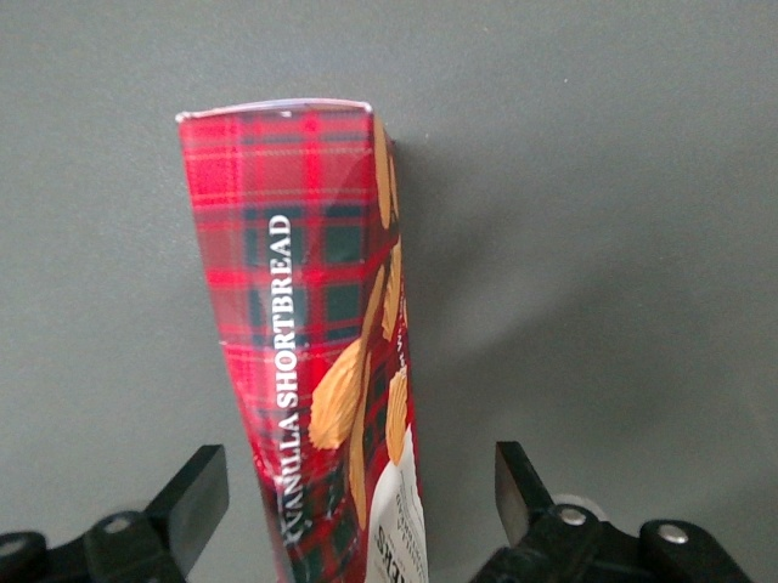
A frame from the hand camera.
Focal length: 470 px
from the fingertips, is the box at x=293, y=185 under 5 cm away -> No
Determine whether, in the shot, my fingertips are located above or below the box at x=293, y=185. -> Below
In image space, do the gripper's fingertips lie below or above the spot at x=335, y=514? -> Above
